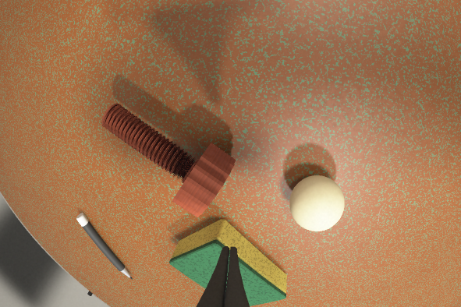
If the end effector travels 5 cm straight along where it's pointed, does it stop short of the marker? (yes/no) Yes
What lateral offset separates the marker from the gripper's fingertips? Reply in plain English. The left/right displacement of the marker relative to the tool tip is 20.8 cm to the left.
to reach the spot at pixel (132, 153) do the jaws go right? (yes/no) No
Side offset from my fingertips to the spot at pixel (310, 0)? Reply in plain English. The TCP must translate sideways to align with the spot at pixel (310, 0), by 4.5 cm to the right.
